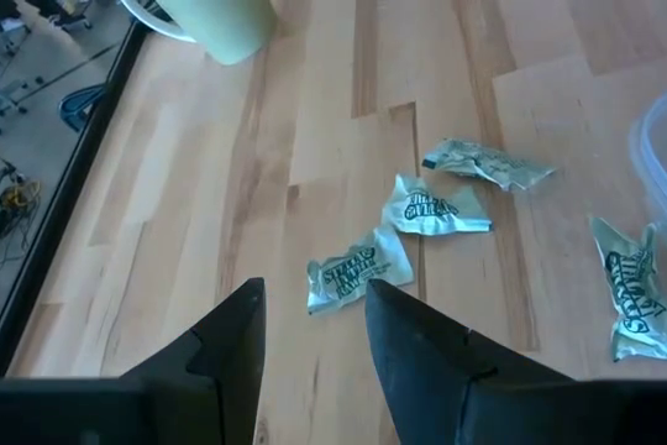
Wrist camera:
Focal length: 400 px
Question: Compared to the pale wrapper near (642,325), which way vertically is the packet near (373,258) in the image, down or up?
Answer: up

Question: Measured from the camera, is the packet closer or farther than the pale wrapper?
Answer: farther

Question: Assume the pale wrapper stays where it is. Does the gripper need to move right to align with it?
Answer: yes

Question: Should the robot move its gripper left or right to get away from the packet?
Answer: left

